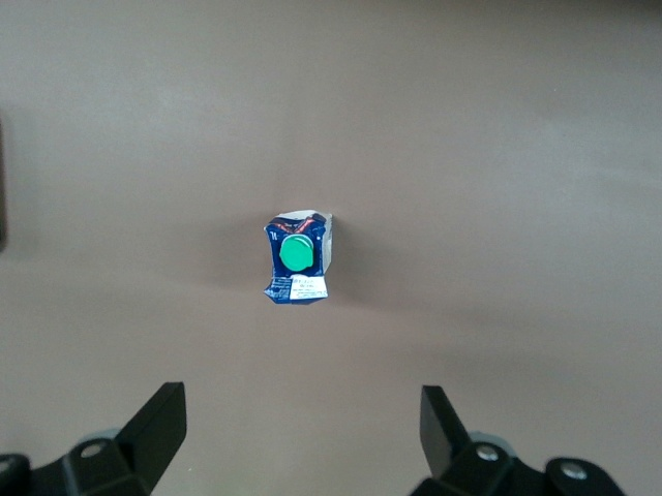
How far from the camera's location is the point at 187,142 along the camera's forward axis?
0.550 metres

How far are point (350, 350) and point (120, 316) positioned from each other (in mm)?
344

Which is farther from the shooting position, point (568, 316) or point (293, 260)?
point (568, 316)

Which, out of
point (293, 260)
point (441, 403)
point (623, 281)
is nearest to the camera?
point (441, 403)

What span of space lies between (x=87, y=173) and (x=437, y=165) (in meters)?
0.489

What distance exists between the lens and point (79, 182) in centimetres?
55.8

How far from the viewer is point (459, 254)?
57.4cm

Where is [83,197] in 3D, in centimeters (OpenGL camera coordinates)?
(-35.4, 7.3, -56.2)

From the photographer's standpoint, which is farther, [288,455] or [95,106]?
[288,455]

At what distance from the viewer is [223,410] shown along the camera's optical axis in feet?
2.007

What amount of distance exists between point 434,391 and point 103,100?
23.19 inches

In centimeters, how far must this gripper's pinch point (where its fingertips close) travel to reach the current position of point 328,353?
44.4

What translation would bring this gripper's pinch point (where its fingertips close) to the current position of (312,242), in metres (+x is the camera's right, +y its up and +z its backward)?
(-0.009, 0.067, -0.217)

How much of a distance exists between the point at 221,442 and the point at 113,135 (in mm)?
483

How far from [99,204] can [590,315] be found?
2.395 feet

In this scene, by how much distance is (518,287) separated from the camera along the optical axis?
58.1 centimetres

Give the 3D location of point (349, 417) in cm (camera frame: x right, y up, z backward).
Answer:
(2.4, -25.9, -61.4)

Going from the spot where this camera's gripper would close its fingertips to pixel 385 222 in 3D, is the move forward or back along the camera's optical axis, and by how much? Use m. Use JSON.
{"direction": "forward", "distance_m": 0.403}

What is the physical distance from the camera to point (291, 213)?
55.5 cm

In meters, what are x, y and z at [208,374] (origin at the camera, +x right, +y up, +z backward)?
(-0.189, -0.189, -0.603)

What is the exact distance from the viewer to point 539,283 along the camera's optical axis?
1.905ft

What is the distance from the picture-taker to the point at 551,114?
0.544 m

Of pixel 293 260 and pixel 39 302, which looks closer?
pixel 293 260

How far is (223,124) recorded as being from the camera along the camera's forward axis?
1.793 ft

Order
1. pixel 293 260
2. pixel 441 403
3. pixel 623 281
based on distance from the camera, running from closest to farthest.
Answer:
pixel 441 403 → pixel 293 260 → pixel 623 281

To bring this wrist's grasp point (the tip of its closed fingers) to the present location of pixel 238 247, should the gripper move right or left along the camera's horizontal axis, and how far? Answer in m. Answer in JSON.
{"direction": "left", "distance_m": 0.125}

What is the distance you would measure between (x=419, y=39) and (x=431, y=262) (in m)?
0.304
